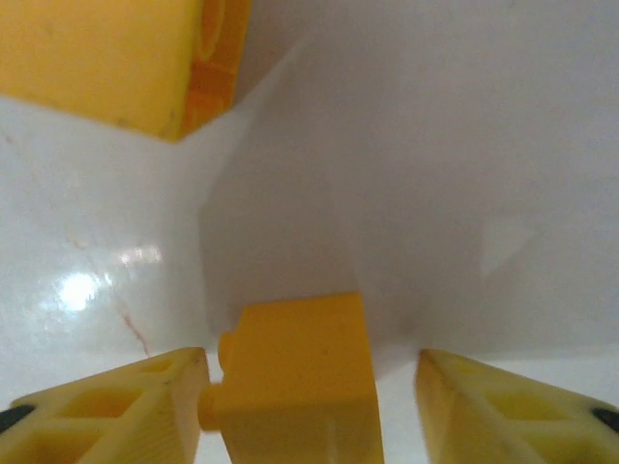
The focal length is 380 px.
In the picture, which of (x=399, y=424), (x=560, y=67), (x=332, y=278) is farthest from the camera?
(x=399, y=424)

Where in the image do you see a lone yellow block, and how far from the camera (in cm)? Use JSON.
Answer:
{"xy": [299, 387], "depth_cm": 6.9}

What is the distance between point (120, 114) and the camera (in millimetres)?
44

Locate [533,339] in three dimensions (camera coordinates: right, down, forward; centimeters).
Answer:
(5.7, 2.7, 9.5)

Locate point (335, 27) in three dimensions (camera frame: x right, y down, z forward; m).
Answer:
(0.005, -0.036, 0.067)

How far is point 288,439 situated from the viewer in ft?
0.23

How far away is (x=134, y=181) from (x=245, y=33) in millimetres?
38

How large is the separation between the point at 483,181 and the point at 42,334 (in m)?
0.12

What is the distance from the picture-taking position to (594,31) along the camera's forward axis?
0.217 ft

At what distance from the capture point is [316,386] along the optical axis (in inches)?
2.70

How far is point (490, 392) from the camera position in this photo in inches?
2.78

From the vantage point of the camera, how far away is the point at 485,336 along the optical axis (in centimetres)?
9.5

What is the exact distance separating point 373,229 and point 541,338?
0.175 feet

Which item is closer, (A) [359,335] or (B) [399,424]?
(A) [359,335]

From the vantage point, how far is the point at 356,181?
0.08 meters

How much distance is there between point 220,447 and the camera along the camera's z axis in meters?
0.12

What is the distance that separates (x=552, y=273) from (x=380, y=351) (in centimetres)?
4.5

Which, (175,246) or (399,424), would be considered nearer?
(175,246)
